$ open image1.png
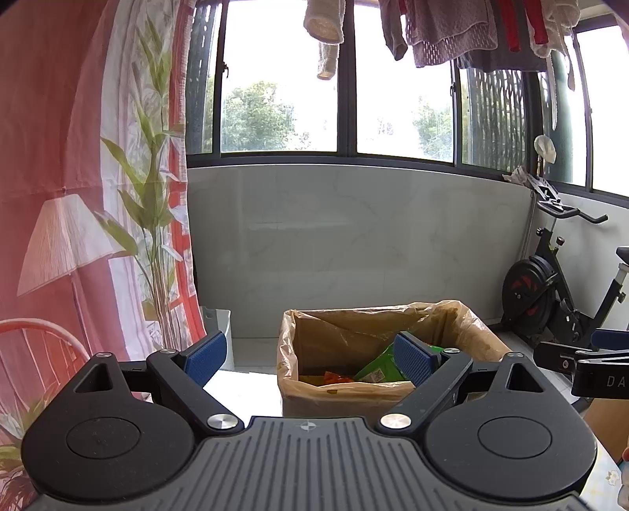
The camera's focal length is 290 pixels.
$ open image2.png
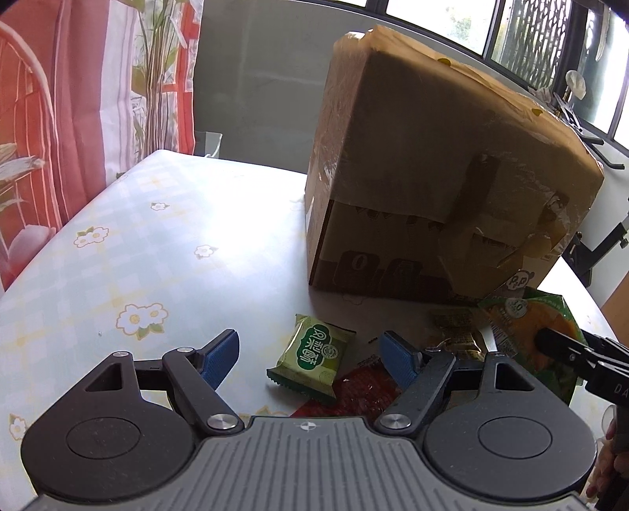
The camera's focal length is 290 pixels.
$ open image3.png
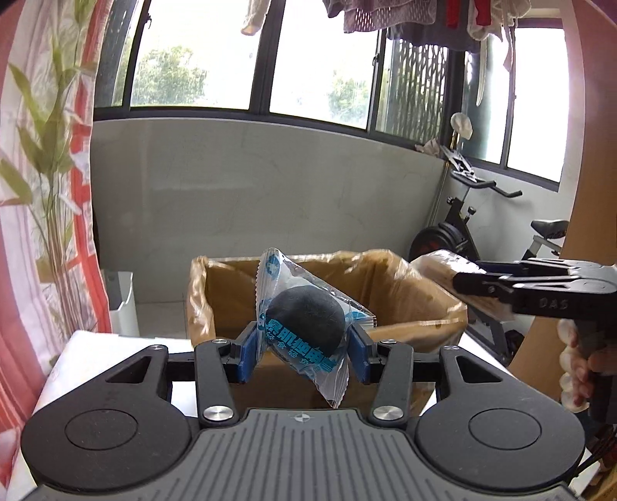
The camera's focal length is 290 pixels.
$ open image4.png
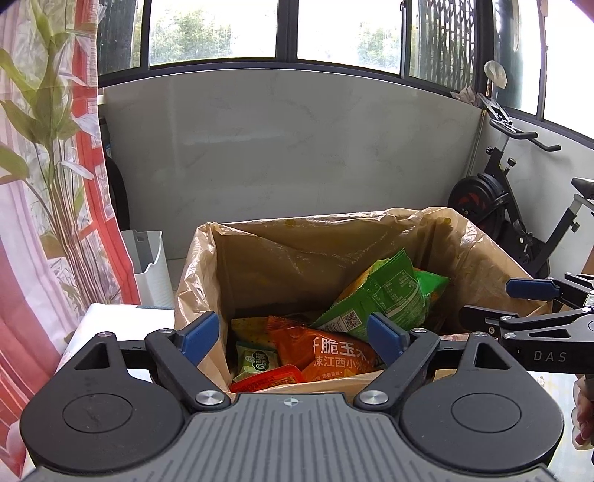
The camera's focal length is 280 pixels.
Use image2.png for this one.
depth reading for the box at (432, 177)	0.20 metres.
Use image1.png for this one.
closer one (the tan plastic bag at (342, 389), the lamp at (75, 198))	The tan plastic bag.
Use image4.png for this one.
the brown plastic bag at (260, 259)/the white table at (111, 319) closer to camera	The brown plastic bag.
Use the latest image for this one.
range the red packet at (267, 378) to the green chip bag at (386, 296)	0.13 metres.
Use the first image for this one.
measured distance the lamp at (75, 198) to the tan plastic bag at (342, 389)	0.47 metres.
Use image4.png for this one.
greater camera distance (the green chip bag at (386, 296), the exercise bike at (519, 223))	The exercise bike.
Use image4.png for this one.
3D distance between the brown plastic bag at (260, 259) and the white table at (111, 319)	0.35 metres.
